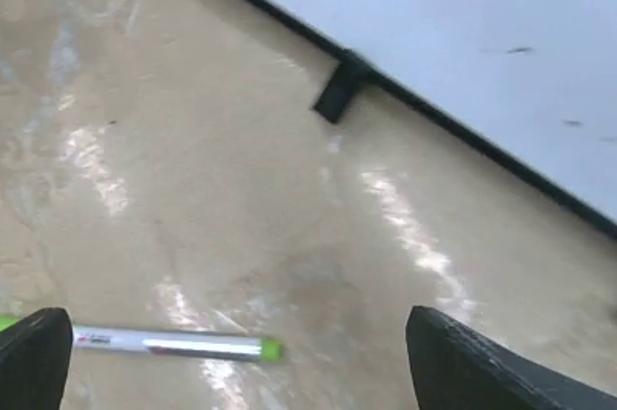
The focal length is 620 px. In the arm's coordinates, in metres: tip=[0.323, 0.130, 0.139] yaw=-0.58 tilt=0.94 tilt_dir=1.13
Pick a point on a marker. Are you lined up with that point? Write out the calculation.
Marker: pixel (89, 338)
Going straight down, the gripper lands at: (292, 300)
Gap right in the picture ~ -0.096 m
Gap up in the picture ~ -0.019 m
Picture right, in the arm's axes = (cos(yaw), sin(yaw)) = (cos(-0.58), sin(-0.58)) = (0.836, -0.548)
Picture up, in the arm's axes = (-sin(yaw), cos(yaw)) = (0.548, 0.836)
Move = gap right * picture right + gap up * picture up = -0.096 * (0.836, -0.548) + (-0.019) * (0.548, 0.836) = (-0.091, 0.037) m
Goal = tip + move = (0.323, 0.130) + (-0.091, 0.037) = (0.232, 0.167) m
Length of the move = sqrt((-0.091)**2 + 0.037**2) = 0.098 m
Lined up (within 0.02 m)? 0.098 >= 0.02, so no
